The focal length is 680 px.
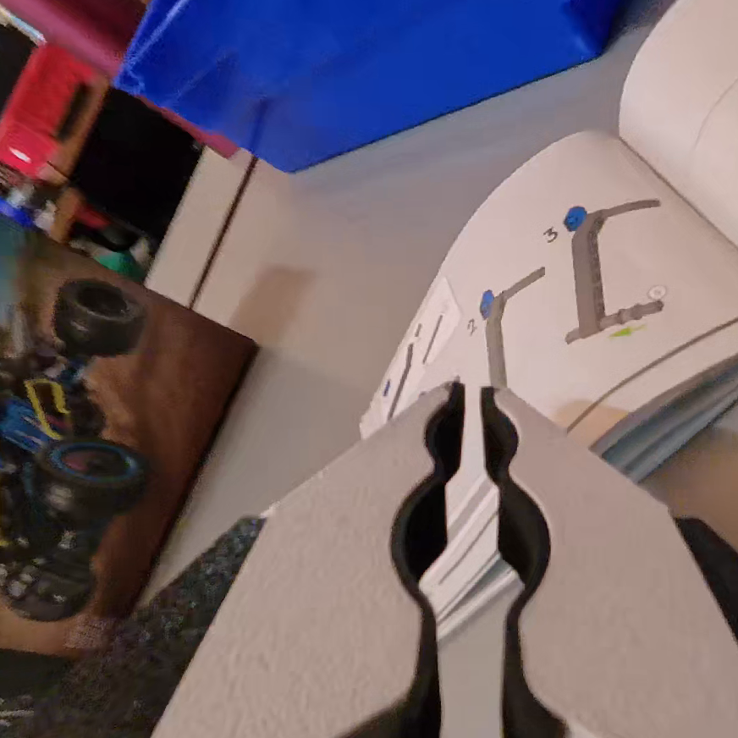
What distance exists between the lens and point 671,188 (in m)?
0.183

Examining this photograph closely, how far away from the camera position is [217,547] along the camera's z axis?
9.4 centimetres

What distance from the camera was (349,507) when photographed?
98 mm

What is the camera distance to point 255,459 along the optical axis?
0.335m

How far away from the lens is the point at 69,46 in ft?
1.853

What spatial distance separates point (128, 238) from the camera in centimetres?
252.0

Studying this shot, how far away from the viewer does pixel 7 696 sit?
1.173ft

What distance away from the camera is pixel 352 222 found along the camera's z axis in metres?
0.360
